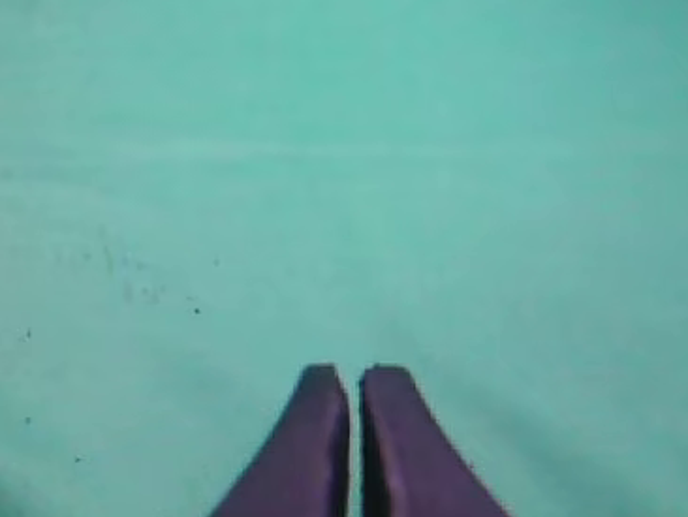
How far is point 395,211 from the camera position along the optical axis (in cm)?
36.1

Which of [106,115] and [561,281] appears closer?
[561,281]

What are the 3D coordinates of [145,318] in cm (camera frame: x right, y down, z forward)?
(-6.8, 2.0, 32.0)

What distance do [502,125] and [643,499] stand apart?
0.615 ft

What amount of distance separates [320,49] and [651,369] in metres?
0.24

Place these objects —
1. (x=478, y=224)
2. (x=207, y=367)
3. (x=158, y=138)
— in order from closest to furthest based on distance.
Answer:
(x=207, y=367)
(x=478, y=224)
(x=158, y=138)

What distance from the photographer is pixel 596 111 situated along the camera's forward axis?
1.348ft

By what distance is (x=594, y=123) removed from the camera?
15.87 inches

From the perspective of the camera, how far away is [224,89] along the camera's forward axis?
432 mm

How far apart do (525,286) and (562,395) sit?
4.9cm

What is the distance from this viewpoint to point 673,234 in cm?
34.7

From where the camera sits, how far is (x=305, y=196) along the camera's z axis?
1.213 ft

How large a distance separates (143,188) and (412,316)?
12.9cm

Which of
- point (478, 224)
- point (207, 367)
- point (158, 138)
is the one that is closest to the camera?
point (207, 367)

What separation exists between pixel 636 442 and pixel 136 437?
0.15m

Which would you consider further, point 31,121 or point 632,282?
point 31,121

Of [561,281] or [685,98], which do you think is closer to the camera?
[561,281]

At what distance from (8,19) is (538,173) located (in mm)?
299

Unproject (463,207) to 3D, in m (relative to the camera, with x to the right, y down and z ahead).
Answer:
(0.047, -0.020, 0.362)

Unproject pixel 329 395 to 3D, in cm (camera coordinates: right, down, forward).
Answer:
(-0.2, 1.5, 10.6)

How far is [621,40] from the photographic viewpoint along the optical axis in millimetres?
458

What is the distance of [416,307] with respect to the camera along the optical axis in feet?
1.06

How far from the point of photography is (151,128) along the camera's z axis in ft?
1.34
